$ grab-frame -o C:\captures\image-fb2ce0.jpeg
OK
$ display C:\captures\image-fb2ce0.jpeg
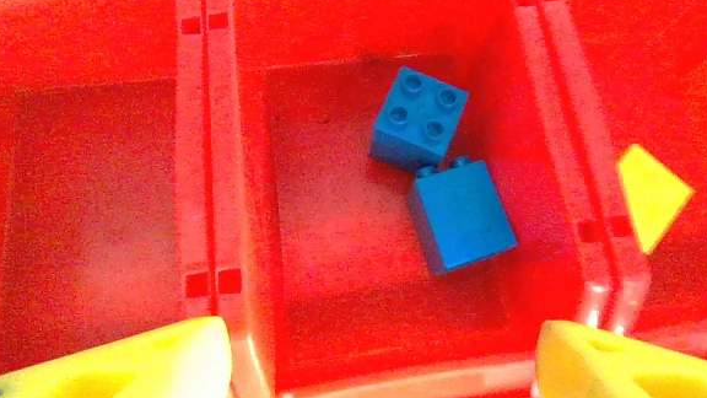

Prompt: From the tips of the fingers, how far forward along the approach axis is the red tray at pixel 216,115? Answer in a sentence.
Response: Depth-wise, along the approach, the red tray at pixel 216,115 lies in front of the fingers by 8 centimetres.

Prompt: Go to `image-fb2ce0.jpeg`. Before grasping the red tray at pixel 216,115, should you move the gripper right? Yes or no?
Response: No.

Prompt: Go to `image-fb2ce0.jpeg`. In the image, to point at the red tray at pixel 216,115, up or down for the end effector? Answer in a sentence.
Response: Aiming the end effector at the red tray at pixel 216,115 requires, in the camera image, a move up.

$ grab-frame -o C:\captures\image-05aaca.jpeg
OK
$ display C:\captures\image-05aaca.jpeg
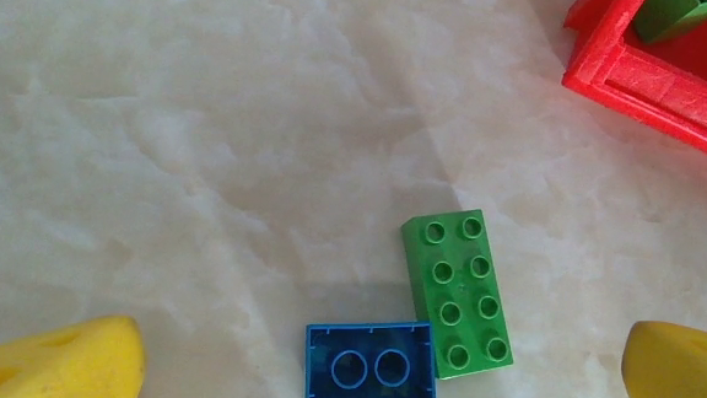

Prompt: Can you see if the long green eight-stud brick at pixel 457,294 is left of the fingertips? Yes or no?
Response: No.

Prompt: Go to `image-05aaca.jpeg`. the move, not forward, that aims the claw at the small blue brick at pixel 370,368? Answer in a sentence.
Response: Pointing the fingers straight at the small blue brick at pixel 370,368 calls for a shift of 0 centimetres to the left and 7 centimetres down.

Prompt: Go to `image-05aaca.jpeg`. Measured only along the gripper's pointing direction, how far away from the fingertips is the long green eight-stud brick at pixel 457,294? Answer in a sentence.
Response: The fingertips would come level with the long green eight-stud brick at pixel 457,294 after a forward move of 8 centimetres.

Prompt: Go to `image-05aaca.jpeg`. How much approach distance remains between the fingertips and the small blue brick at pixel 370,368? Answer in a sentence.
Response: The fingertips would come level with the small blue brick at pixel 370,368 after a forward move of 6 centimetres.

